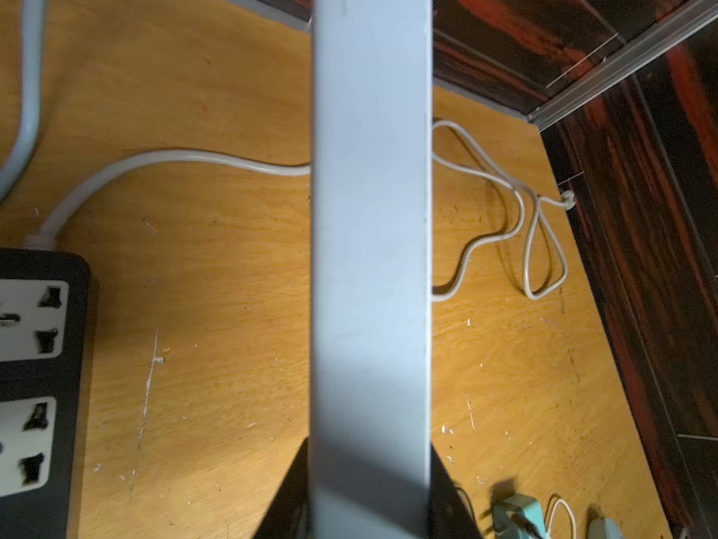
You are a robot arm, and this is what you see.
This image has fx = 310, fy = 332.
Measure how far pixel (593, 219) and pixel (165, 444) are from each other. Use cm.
70.0 cm
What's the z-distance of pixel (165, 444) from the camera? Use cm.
17.9 cm
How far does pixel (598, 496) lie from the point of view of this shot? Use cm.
41.1 cm
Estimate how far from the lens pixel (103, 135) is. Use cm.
20.1 cm
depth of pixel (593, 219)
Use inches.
22.8 in
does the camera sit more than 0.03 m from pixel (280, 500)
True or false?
True
